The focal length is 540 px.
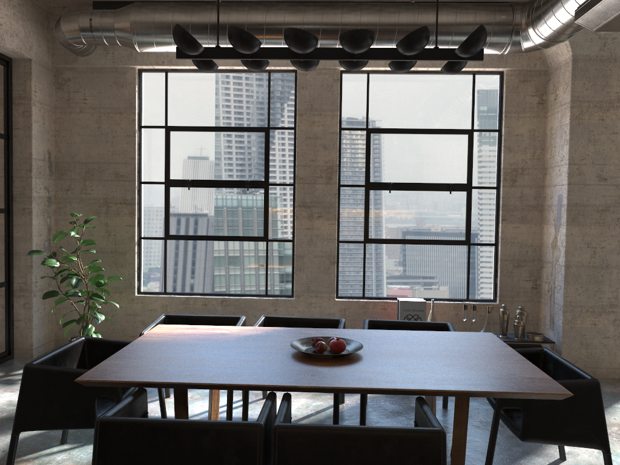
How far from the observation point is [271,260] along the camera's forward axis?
6031mm

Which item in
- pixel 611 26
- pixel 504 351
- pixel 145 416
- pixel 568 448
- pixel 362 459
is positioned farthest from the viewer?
pixel 611 26

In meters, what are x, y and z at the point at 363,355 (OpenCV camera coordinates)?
(0.32, 0.72, 3.17)

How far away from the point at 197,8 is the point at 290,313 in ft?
10.8

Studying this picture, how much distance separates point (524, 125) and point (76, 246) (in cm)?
512

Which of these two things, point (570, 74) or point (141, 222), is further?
point (141, 222)

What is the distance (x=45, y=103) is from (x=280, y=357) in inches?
172

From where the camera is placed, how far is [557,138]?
217 inches

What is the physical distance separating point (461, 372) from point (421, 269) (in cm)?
315

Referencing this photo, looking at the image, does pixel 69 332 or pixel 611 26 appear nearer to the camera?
pixel 611 26

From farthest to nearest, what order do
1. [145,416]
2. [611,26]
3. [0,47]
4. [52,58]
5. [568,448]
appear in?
[52,58]
[0,47]
[611,26]
[568,448]
[145,416]

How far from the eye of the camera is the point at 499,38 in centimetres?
510

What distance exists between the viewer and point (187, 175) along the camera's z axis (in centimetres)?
603

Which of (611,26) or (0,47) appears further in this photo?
(0,47)

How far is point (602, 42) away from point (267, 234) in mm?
3857

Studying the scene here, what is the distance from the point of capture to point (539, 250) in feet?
19.2

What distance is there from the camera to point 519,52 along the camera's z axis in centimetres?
525

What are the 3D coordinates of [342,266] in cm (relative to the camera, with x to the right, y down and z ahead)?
(36, 38, 600)

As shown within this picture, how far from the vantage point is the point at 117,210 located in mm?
6003

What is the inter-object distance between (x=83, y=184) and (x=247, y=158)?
6.09 feet

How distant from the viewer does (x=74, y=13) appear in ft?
17.4

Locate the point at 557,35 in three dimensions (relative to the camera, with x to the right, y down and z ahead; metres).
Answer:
(2.19, -1.74, 4.74)

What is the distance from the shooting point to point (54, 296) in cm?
549
